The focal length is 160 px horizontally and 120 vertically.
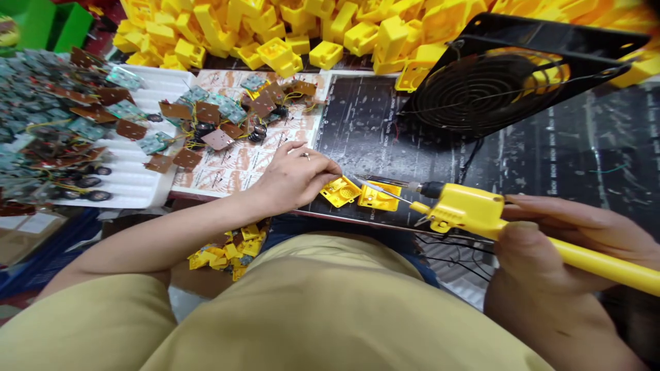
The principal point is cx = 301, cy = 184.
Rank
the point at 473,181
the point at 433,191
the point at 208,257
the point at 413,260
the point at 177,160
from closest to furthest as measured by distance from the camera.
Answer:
the point at 433,191
the point at 473,181
the point at 177,160
the point at 413,260
the point at 208,257

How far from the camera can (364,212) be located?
0.745 ft

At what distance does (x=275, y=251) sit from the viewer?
31.9cm

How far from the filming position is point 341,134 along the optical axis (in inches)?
10.23

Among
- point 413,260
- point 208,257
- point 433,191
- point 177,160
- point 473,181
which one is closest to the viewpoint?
point 433,191

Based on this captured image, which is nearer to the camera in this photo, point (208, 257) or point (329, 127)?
point (329, 127)

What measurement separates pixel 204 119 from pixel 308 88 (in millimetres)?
181

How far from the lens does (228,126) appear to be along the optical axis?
0.875ft

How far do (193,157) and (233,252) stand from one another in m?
0.360

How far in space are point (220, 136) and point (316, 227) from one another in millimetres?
373

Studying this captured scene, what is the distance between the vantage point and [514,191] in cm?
21.1

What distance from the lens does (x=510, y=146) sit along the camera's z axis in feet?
0.738

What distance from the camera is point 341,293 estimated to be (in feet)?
0.502

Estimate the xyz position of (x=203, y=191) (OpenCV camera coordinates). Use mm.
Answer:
(-161, 15, 269)

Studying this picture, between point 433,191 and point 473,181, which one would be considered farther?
point 473,181

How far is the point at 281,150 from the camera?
20.3cm

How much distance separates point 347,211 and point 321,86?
11.25 inches

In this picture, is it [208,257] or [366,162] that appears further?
[208,257]

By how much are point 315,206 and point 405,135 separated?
7.66 inches

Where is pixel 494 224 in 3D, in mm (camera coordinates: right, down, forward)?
(139, 38, 119)

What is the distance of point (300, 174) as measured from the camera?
15.5 centimetres

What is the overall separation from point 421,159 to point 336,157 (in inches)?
4.67

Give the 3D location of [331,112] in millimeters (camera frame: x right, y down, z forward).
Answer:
(47, -159, 273)
